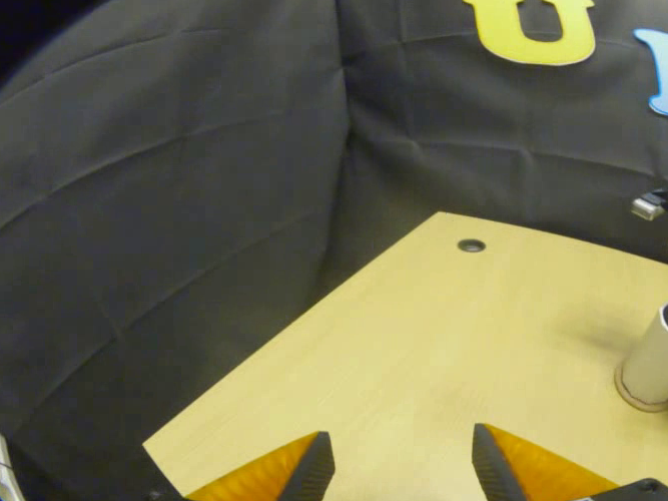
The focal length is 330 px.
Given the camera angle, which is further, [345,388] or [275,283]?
[275,283]

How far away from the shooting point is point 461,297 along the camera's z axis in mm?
481

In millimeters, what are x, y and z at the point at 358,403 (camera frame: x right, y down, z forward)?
(22, 202, 336)

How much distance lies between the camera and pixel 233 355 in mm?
787

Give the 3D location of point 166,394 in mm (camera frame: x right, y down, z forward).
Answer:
(-424, 358, 624)

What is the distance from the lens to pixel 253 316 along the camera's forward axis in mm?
829

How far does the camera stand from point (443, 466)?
235 mm

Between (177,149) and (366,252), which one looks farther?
(366,252)

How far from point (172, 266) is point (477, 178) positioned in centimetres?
74.8

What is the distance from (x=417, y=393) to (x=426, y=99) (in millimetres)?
801

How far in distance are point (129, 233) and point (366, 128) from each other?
0.723m

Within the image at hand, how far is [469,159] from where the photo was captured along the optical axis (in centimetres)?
73.5

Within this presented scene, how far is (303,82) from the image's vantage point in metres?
0.795

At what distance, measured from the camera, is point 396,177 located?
35.54 inches

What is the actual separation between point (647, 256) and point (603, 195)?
194 millimetres

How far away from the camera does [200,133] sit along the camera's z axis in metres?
0.619

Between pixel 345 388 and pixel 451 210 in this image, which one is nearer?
pixel 345 388
